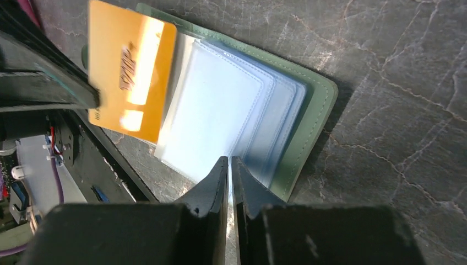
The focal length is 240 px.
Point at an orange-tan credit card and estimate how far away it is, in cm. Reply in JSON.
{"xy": [131, 38], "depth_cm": 14.6}
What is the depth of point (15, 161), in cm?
69.3
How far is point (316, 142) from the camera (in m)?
0.124
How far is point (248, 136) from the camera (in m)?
0.137
